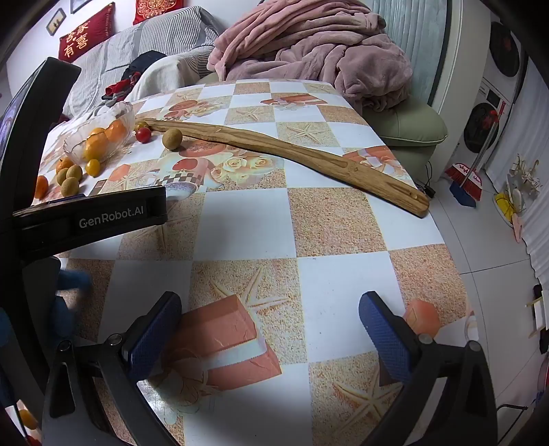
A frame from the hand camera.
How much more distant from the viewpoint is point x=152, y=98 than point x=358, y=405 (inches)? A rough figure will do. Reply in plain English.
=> The additional distance from the camera to point x=152, y=98, beyond point x=358, y=405, is 10 inches.
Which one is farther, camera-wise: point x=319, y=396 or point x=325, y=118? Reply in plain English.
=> Between point x=319, y=396 and point x=325, y=118, the one lying at greater depth is point x=325, y=118.
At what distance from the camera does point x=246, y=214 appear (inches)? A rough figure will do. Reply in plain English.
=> From the viewpoint of this photo, point x=246, y=214 is 6 inches away.
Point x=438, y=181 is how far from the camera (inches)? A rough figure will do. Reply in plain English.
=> From the viewpoint of this photo, point x=438, y=181 is 43 inches away.
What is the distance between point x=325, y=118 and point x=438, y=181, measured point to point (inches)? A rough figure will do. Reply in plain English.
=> The real-world distance between point x=325, y=118 and point x=438, y=181 is approximately 55 inches.
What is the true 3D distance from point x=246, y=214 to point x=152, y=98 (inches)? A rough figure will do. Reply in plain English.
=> The distance from point x=246, y=214 to point x=152, y=98 is 16 inches.
